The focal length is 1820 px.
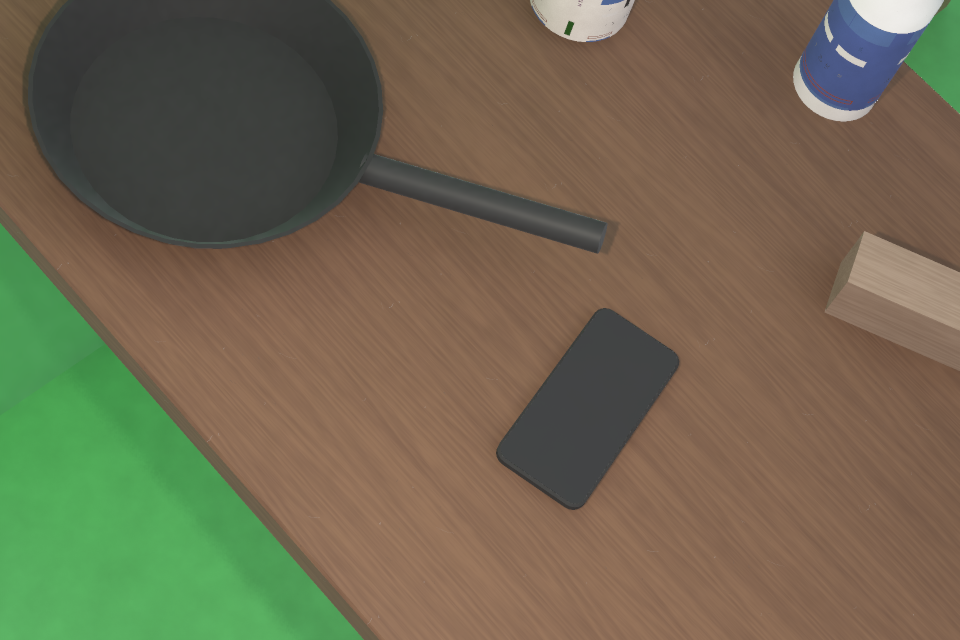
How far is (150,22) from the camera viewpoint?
1.31m

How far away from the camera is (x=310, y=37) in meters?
1.31

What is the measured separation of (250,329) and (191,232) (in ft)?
0.27

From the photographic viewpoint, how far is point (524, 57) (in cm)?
135.8

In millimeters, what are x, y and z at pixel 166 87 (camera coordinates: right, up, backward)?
(-221, 164, -1285)

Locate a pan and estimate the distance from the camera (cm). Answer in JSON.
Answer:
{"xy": [233, 122], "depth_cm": 128.3}

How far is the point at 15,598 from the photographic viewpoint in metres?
2.04

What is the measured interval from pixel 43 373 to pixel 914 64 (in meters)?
1.30

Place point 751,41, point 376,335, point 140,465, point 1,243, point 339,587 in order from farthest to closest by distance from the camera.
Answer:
1. point 140,465
2. point 1,243
3. point 751,41
4. point 376,335
5. point 339,587

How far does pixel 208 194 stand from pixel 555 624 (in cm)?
37.7

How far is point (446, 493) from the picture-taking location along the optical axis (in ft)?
3.91

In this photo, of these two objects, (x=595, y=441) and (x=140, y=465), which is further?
(x=140, y=465)

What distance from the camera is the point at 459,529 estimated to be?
118.1cm

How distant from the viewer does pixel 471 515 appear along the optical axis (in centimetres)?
118.7

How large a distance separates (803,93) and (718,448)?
0.31 m

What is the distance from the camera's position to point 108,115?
4.156 ft

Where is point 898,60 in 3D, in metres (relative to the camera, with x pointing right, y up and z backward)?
(0.304, 0.188, -1.321)
